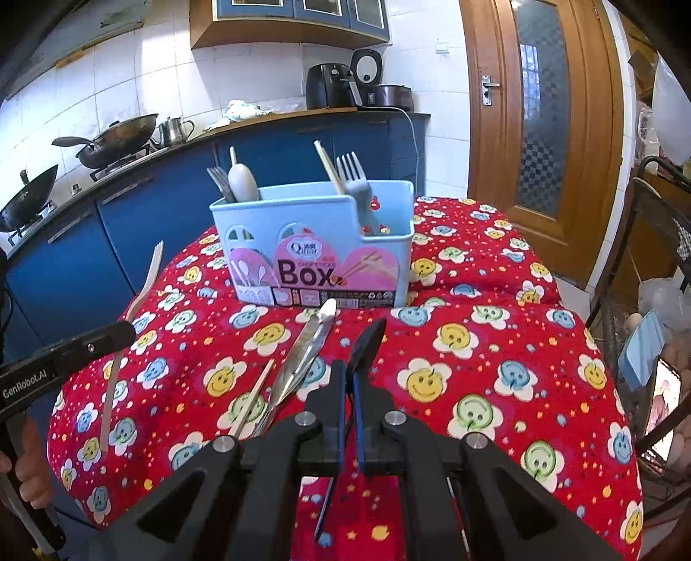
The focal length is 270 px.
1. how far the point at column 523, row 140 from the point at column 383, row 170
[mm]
779
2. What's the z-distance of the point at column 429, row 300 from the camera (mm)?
276
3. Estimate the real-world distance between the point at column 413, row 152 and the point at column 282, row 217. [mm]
1407
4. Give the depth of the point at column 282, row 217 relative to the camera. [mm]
210
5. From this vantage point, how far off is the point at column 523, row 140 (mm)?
940
